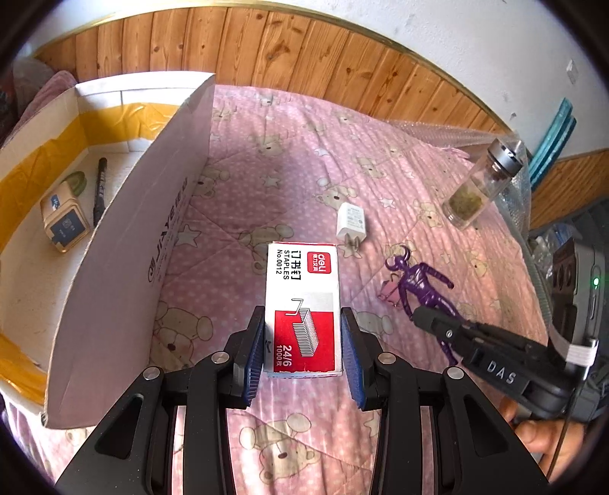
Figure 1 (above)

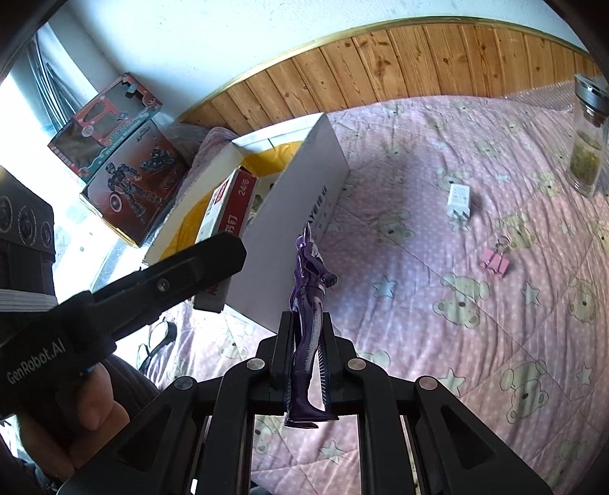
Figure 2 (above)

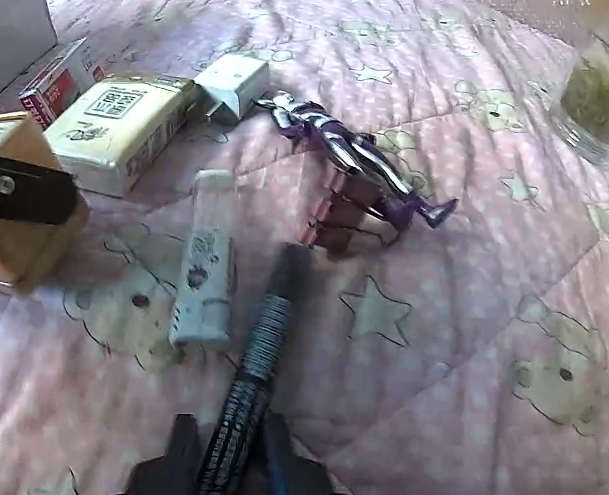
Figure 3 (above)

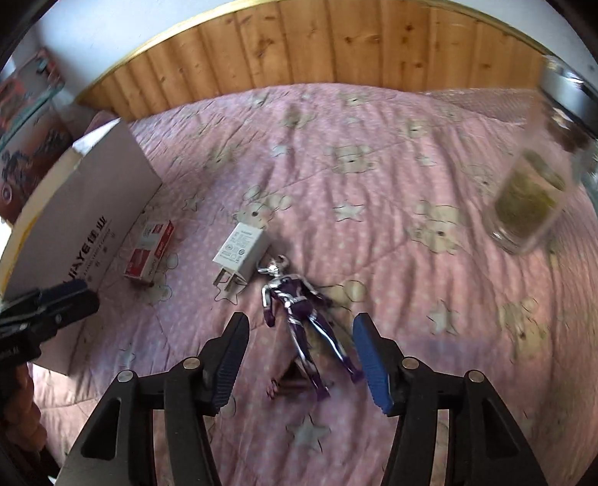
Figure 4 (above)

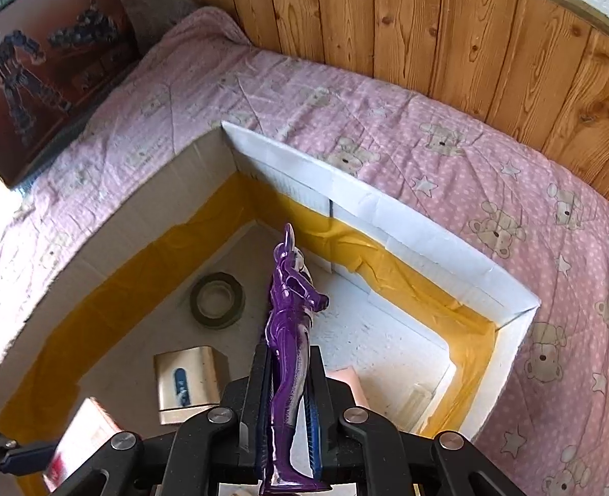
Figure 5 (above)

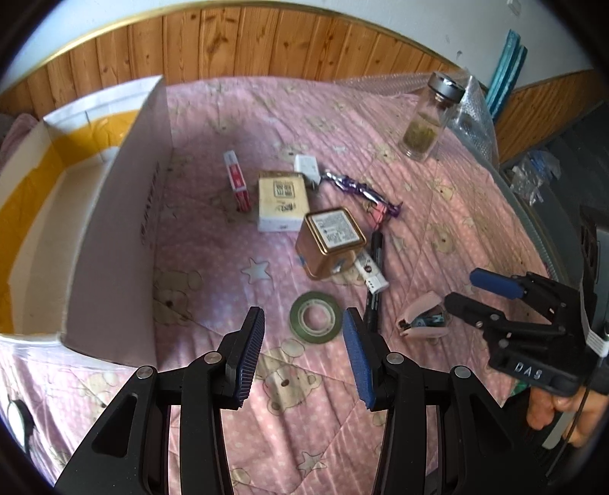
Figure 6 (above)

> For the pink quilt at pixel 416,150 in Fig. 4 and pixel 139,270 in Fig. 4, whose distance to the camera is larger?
The pink quilt at pixel 416,150 in Fig. 4.
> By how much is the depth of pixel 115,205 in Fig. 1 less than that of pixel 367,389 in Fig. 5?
13.7 cm.
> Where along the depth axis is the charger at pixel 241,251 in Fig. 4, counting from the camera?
18.2 cm.
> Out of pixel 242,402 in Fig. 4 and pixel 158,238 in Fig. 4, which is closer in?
Pixel 242,402 in Fig. 4.
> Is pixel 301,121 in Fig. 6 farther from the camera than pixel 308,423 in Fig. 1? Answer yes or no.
Yes.
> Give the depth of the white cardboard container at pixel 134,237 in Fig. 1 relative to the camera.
10.4 cm.
